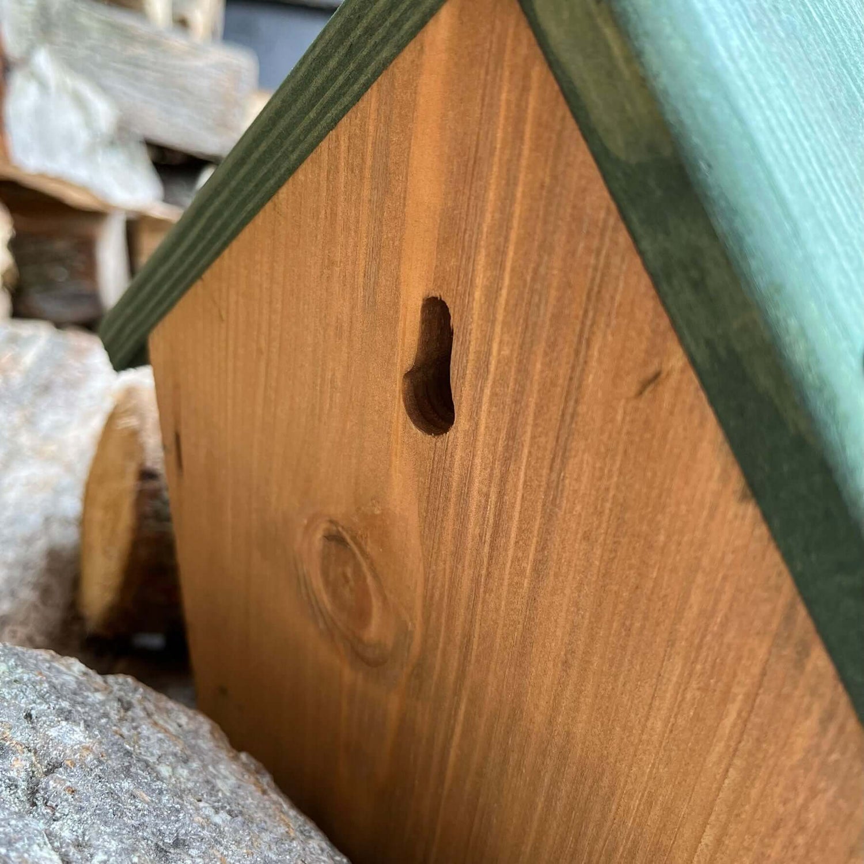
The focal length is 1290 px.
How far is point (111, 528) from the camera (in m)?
0.366
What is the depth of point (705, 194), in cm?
18.1
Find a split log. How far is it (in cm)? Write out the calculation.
Pixel: (129, 522)
Edge pixels: (124, 633), (132, 371)
Apparent span = √((132 - 124)² + (633 - 371)²) = 262 px
Physical span ≈ 7.5 cm
Depth = focal length × physical span / apparent span = 1290 × 7.5 / 262 = 36.9 cm
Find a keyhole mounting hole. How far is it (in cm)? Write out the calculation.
Pixel: (431, 371)
Edge pixels: (428, 434), (435, 297)
Apparent span = √((435 - 428)² + (434 - 297)²) = 137 px
Physical span ≈ 2.5 cm
Depth = focal length × physical span / apparent span = 1290 × 2.5 / 137 = 23.5 cm
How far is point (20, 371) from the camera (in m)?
0.464
